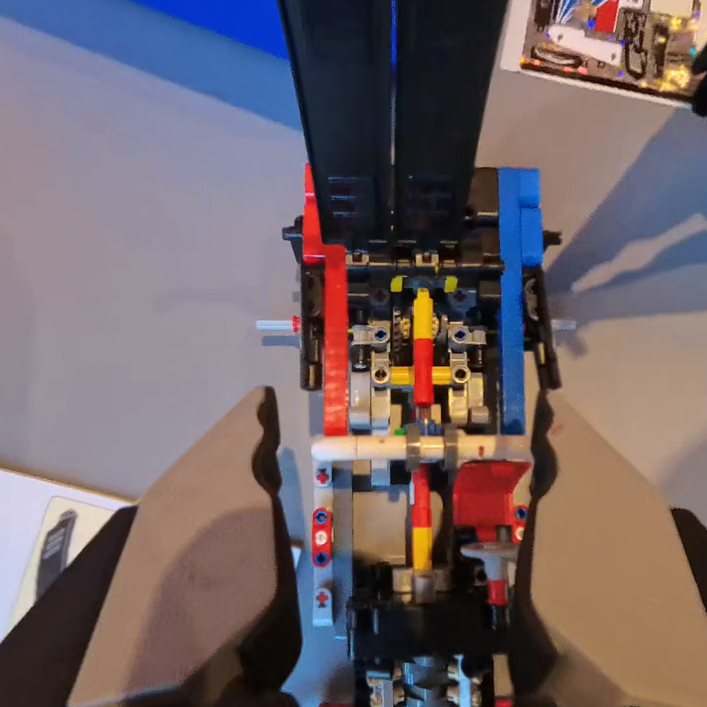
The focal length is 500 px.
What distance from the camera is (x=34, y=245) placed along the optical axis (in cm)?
25.3

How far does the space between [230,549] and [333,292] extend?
0.116 meters

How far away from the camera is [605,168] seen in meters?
0.248

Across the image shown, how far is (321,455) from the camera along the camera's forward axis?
162mm

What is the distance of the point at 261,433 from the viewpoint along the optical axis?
110mm

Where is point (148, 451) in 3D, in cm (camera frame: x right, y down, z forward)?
(-8.7, 4.6, 22.4)

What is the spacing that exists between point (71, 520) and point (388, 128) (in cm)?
19.7

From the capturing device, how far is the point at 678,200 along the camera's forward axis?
0.241m

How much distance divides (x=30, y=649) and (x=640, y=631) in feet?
0.270

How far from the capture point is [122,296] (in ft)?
0.802

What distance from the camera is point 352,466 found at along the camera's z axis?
7.60 inches

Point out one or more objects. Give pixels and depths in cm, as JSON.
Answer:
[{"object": "part-built lego model", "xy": [418, 420], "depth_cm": 17.6}]

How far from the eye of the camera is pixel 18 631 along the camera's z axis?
0.068 meters

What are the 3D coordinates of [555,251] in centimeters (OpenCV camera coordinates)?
(9.8, -4.5, 23.8)
